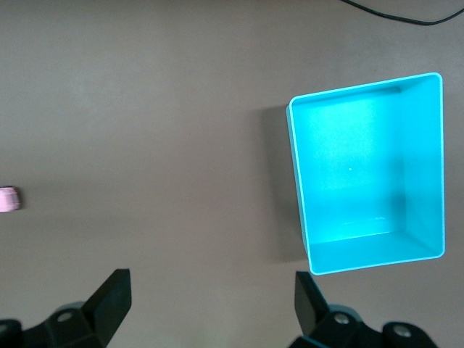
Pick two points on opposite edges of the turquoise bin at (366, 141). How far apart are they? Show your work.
Real size ≈ 23.4 cm
Edge pixels: (296, 184), (443, 165)
Apparent size = √((443 - 296)² + (184 - 165)²) = 148 px
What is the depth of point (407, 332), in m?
0.094
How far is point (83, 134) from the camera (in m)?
0.560
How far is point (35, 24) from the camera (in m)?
0.520
